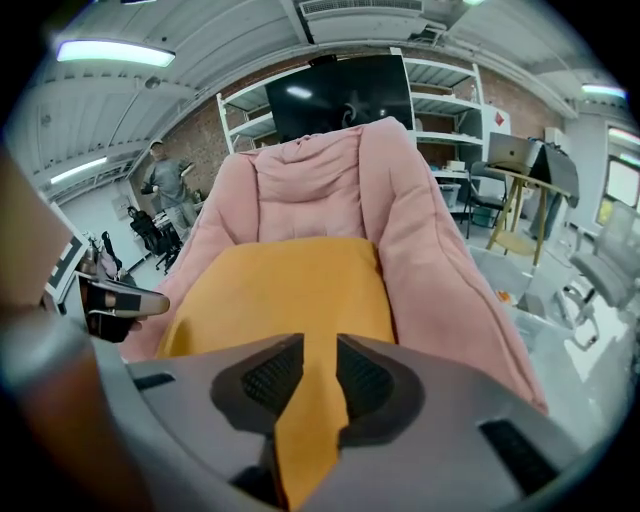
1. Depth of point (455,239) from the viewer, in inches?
approximately 7.1 inches
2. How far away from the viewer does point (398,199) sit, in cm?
approximately 26.9 centimeters
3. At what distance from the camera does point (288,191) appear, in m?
approximately 0.446 meters
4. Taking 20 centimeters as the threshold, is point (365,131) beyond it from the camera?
yes
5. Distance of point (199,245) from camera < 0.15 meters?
no
